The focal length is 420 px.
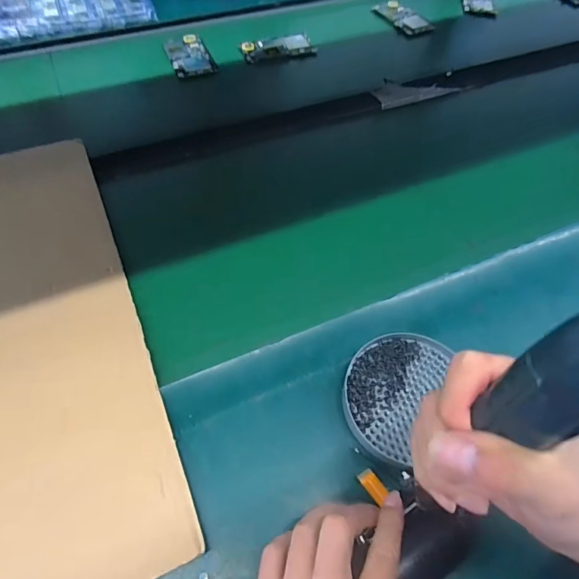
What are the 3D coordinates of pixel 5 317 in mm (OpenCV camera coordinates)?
(-278, 28, 414)

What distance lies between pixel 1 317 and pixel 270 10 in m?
0.740

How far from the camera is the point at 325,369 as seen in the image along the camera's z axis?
0.390 meters

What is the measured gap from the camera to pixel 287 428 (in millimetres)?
366

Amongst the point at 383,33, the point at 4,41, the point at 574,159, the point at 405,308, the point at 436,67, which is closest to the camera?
the point at 405,308

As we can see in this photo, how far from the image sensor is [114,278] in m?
0.444

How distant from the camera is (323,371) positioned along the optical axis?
389mm

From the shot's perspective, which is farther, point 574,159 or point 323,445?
point 574,159

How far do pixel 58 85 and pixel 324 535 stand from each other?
72.1cm

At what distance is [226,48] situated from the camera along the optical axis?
721 mm

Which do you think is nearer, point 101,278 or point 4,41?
point 101,278

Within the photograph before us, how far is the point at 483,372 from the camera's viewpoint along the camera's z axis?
201mm

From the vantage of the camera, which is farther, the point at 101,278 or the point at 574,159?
the point at 574,159

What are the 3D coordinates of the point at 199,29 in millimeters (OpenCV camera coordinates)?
(-161, -467, 760)

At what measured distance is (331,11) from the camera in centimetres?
80.5

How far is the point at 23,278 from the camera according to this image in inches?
17.45

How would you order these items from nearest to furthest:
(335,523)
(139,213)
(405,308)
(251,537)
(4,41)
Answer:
(335,523), (251,537), (405,308), (139,213), (4,41)

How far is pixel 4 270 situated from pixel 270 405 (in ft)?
1.036

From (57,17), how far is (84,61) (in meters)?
0.097

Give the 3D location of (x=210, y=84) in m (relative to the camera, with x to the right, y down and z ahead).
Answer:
(-0.128, -0.332, 0.686)

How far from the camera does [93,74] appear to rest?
671 mm

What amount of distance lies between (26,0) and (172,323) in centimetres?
69.4

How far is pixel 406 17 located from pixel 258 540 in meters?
0.887
